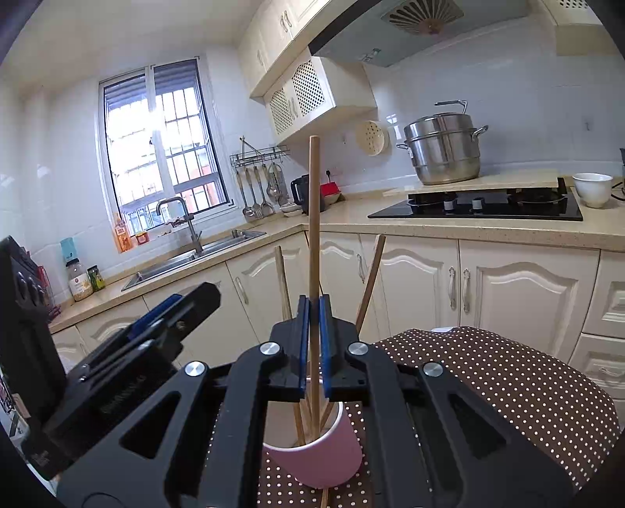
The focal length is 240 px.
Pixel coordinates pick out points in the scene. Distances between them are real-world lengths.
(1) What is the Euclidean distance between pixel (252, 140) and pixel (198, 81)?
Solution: 72 cm
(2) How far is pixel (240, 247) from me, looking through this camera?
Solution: 107 cm
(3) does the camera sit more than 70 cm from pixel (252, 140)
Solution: yes
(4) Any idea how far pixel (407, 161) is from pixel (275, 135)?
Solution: 98 cm
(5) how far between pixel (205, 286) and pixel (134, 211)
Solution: 170 cm
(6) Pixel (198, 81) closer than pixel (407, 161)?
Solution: no
